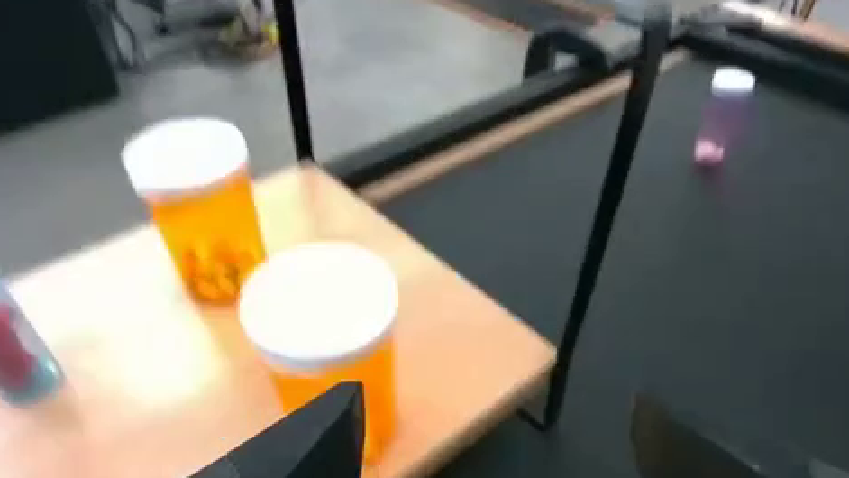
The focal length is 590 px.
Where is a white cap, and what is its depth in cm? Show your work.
Location: (319, 293)
Edge pixels: (244, 327), (395, 282)
Span in pixels = √((395 - 244)² + (327 - 282)²) = 158 px
True span ≈ 4.5 cm
Distance = focal length × true span / span in pixels = 590 × 4.5 / 158 = 16.8 cm
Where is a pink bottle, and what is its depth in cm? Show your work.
Location: (732, 83)
Edge pixels: (711, 164), (736, 70)
Span in pixels = √((736 - 711)² + (164 - 70)²) = 97 px
True span ≈ 6.5 cm
Distance = focal length × true span / span in pixels = 590 × 6.5 / 97 = 39.5 cm
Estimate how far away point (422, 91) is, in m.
2.307
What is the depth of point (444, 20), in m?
2.801
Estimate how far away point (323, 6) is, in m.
2.962
